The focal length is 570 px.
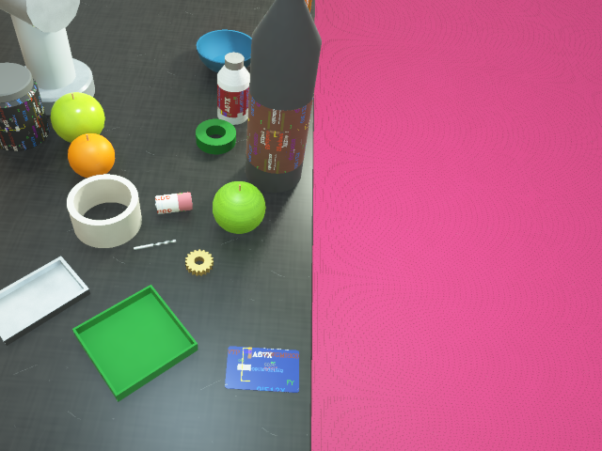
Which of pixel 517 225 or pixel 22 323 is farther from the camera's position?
pixel 517 225

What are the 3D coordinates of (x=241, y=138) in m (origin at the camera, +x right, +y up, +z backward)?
(-0.099, 0.143, -0.932)

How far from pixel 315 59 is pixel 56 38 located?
0.426 meters

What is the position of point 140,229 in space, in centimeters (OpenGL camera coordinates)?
(-22.5, -0.6, -78.7)

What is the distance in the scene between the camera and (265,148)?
0.798 m

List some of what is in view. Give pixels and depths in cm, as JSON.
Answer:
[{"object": "card", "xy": [262, 369], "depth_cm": 67.1}]

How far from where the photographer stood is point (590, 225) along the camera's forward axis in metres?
1.867

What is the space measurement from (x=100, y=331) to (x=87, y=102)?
36.4cm

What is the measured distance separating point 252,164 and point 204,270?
0.603 feet

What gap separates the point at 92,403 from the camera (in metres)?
0.622

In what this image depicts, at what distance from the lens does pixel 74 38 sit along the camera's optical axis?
3.497 feet

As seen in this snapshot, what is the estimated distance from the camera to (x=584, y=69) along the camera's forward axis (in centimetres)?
246.5

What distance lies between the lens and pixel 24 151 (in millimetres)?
860

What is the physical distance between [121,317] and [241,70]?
427mm

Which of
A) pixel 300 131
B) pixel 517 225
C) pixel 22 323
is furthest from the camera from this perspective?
pixel 517 225

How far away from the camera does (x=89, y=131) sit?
84.9 centimetres

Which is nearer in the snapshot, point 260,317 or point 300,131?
point 260,317

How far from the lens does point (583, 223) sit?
6.131 ft
